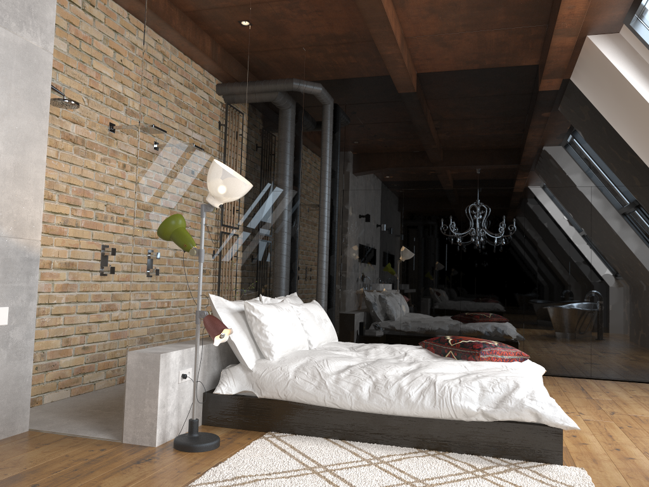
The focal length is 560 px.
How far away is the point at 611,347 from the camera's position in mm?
5768

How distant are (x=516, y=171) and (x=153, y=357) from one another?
456 centimetres

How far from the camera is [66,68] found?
409 centimetres

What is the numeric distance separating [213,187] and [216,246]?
3.60 ft

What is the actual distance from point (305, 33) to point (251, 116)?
1452mm

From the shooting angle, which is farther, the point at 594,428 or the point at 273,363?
the point at 594,428

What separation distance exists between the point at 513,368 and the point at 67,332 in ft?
10.3

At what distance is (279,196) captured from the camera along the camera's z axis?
5320 mm

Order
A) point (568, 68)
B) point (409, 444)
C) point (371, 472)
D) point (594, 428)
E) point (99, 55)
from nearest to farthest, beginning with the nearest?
point (371, 472) < point (409, 444) < point (594, 428) < point (99, 55) < point (568, 68)

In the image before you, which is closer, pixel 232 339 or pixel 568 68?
pixel 232 339

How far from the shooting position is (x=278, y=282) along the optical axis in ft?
17.4

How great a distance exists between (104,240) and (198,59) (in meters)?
1.68

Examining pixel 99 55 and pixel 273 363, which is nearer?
pixel 273 363

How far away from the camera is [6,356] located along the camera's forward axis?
3095 millimetres

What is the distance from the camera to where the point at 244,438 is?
3235 millimetres

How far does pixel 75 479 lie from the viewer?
8.25 feet

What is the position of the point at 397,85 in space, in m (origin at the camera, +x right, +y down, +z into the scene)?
(0.82, -1.78, 6.33)

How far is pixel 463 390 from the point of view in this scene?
3.10 meters

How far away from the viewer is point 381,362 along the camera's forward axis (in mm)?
3588

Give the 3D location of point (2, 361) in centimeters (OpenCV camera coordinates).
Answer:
(-176, 64, 307)

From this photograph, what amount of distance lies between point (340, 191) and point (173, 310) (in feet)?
11.5

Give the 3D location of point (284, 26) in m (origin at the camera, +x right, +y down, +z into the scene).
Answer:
(-0.38, -2.08, 5.40)

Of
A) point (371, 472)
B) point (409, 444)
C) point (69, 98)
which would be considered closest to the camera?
point (371, 472)
